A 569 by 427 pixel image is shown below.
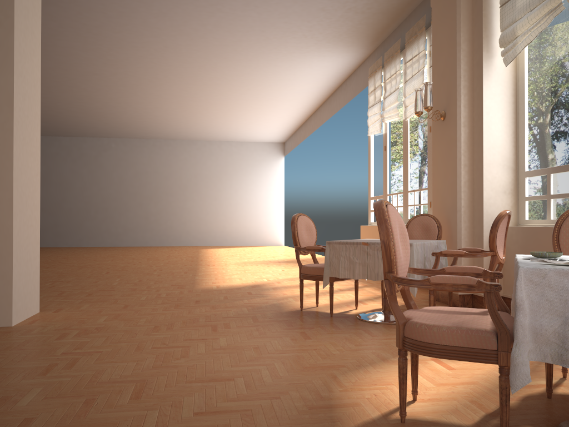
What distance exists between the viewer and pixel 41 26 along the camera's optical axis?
312 inches

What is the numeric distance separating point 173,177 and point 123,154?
6.57 ft

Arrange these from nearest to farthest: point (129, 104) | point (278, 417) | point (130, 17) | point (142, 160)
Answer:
point (278, 417) → point (130, 17) → point (129, 104) → point (142, 160)

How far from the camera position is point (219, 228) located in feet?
61.5

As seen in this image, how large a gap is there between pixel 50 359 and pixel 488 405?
2461 millimetres

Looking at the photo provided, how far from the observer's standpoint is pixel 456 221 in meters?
4.87

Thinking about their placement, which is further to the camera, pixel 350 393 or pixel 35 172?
pixel 35 172

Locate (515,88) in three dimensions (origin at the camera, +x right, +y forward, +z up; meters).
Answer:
(2.22, 4.73, 1.26)

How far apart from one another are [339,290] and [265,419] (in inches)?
162

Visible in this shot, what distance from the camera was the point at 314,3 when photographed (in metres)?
7.10

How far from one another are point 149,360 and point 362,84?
7.93 metres

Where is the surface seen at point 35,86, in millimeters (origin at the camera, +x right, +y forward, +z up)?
(-2262, 4482, 1209)

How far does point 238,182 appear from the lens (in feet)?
61.9

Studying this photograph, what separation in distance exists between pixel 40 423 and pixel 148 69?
9.19m

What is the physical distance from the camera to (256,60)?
9555mm

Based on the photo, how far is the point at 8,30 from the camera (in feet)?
13.0

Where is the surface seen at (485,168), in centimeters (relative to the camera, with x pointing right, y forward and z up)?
(191, 468, 48)

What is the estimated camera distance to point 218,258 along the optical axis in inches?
471

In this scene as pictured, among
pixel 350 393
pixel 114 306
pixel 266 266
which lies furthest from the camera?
pixel 266 266

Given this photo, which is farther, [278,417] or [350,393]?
[350,393]

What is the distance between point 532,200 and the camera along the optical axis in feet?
14.8

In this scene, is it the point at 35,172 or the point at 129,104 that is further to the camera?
the point at 129,104

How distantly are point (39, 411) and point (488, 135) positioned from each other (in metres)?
4.25
